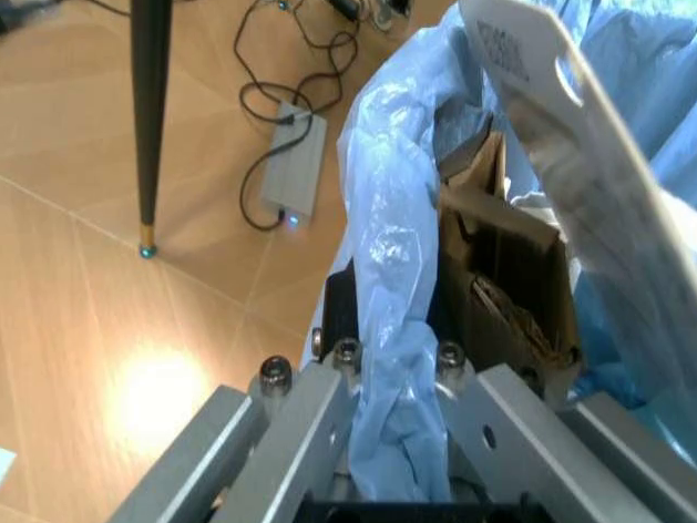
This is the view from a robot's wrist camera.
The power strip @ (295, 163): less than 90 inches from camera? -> Yep
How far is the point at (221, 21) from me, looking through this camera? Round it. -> 42 inches
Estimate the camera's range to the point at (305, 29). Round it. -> 46 inches
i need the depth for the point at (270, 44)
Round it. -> 44 inches
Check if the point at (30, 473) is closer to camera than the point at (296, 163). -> Yep
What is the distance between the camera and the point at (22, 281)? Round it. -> 28 inches
